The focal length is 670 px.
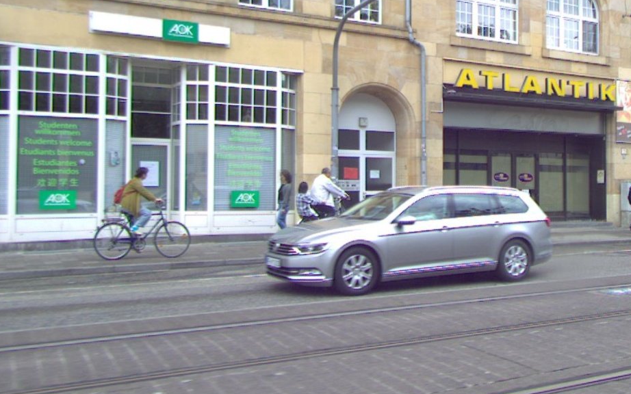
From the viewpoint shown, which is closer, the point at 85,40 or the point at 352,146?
the point at 85,40

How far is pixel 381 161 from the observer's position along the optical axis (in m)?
19.9

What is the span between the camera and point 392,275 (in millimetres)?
9537

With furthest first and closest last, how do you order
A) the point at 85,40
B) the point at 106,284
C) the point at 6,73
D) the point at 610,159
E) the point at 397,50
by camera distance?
the point at 610,159 > the point at 397,50 > the point at 6,73 > the point at 85,40 > the point at 106,284

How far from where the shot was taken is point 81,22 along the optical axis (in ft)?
49.2

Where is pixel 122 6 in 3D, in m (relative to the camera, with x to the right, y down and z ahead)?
(-4.22, -4.06, 15.33)

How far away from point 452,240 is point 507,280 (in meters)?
1.01

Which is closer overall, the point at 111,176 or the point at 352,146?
the point at 111,176

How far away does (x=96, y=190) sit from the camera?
50.0 ft

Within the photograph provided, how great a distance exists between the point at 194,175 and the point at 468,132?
8.76 m

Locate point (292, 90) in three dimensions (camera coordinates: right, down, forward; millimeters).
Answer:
(-542, -2596, 17200)

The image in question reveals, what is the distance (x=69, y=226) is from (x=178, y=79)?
396 cm

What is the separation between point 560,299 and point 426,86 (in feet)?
38.6

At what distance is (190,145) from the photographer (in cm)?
1620

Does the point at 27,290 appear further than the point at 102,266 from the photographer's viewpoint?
No

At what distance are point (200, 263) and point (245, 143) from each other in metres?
4.47

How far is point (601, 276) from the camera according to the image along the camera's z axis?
31.3 feet

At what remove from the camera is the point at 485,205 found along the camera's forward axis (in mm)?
10583

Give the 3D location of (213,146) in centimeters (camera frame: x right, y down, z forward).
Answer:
(-235, -116, 1631)

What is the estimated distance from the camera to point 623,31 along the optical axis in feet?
71.7

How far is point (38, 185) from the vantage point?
1484cm

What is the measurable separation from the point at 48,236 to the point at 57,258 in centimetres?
220

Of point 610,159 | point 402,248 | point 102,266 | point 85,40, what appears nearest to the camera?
point 402,248
